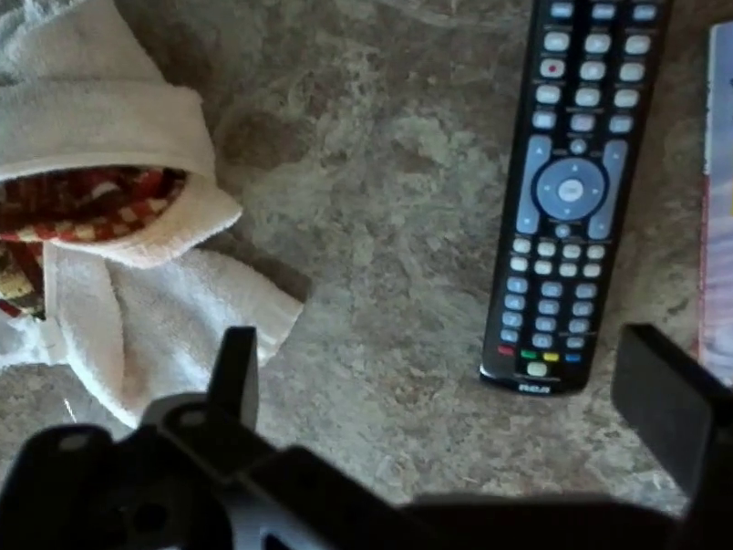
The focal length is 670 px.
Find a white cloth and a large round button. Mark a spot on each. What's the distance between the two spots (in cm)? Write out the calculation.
White cloth: at (49, 98), depth ≈ 24.1 cm
Large round button: at (572, 183), depth ≈ 26.0 cm
Gap across the image ≈ 19.7 cm
Depth gap = 26.0 − 24.1 = 1.9 cm
Total distance = √(gap across the image² + depth gap²) = √(19.7² + 1.9²) = 19.8 cm
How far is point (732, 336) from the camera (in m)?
0.300
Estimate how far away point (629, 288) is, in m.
0.303
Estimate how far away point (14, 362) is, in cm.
36.7
